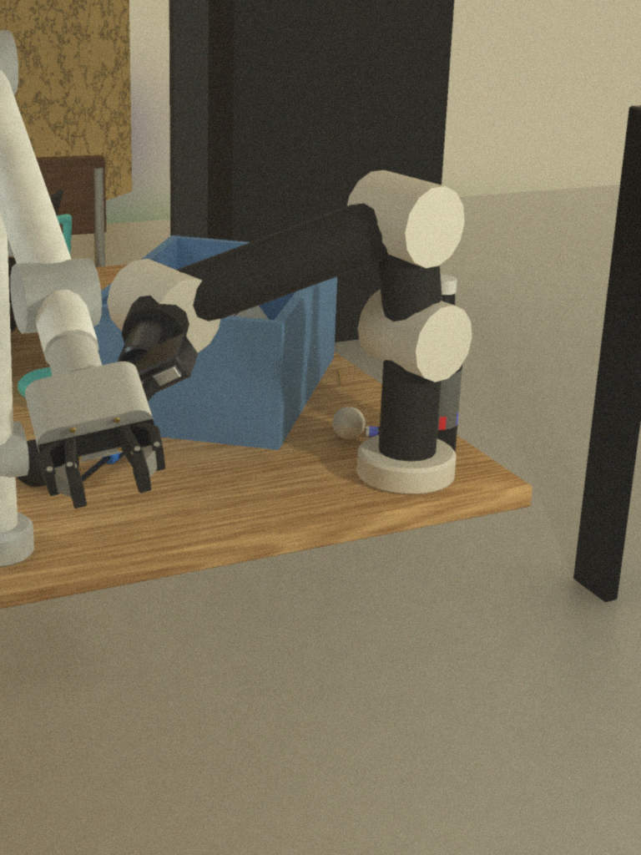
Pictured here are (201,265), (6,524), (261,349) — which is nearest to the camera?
(6,524)

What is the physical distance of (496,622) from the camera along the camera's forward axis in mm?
3116

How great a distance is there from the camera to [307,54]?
14.715 ft

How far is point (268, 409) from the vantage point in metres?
1.751

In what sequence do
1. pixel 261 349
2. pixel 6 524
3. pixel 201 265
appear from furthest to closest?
pixel 261 349
pixel 201 265
pixel 6 524

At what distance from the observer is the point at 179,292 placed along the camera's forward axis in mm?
1545

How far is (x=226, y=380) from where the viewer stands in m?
1.747

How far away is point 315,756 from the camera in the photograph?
2.619 metres

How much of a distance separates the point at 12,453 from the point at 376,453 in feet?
1.537

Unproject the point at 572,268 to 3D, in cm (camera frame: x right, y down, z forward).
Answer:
(110.2, -69.4, 598.7)

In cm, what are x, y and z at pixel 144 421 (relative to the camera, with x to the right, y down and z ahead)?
(-13.5, -0.5, 105.5)

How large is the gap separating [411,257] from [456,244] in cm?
6.9

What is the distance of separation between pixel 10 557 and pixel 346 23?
342.0cm

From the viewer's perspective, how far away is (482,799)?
2.516m

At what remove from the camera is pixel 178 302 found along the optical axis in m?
1.548

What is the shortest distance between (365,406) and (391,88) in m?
2.967

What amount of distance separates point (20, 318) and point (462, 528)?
8.236 feet

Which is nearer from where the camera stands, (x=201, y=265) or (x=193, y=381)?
(x=201, y=265)

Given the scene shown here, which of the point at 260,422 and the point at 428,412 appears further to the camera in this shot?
the point at 260,422

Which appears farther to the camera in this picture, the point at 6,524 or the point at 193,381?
the point at 193,381

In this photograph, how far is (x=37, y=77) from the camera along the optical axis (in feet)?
20.152

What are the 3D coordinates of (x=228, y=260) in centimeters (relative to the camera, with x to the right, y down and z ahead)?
(-10.5, -19.0, 156.1)

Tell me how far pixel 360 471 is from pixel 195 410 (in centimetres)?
24.0
